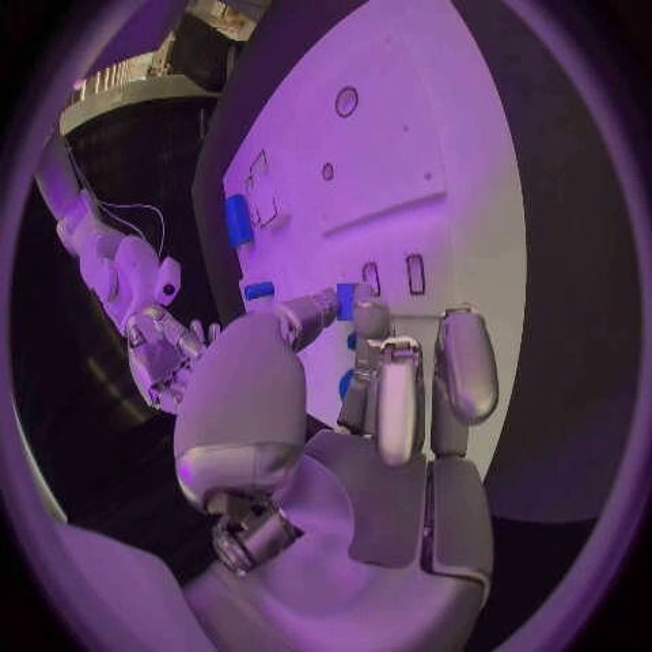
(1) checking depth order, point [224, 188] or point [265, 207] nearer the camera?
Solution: point [265, 207]
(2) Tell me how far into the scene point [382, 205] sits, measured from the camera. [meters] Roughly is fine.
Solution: approximately 0.12 m
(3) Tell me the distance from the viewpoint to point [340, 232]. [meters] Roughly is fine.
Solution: approximately 0.16 m
